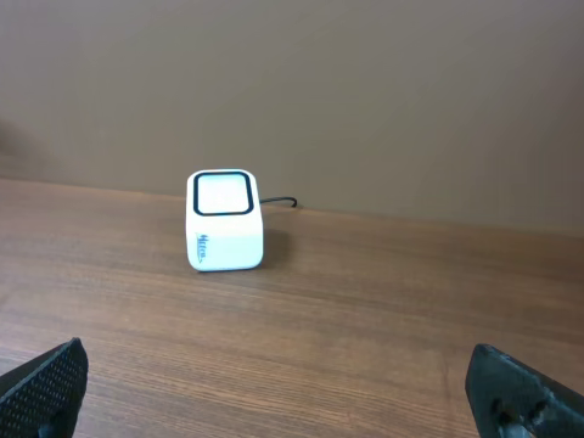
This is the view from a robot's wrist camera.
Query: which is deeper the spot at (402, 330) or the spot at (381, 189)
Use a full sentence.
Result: Between the spot at (402, 330) and the spot at (381, 189), the greater distance from the camera belongs to the spot at (381, 189).
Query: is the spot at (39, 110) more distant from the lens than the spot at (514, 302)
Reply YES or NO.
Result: YES.
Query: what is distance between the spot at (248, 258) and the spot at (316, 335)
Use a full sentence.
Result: In the real scene, the spot at (248, 258) and the spot at (316, 335) are separated by 13.6 cm, point to point.
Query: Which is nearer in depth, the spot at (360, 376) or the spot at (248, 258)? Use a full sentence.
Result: Checking the spot at (360, 376) against the spot at (248, 258), the one with less depth is the spot at (360, 376).
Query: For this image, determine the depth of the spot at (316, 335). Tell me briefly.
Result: The depth of the spot at (316, 335) is 38.2 cm.
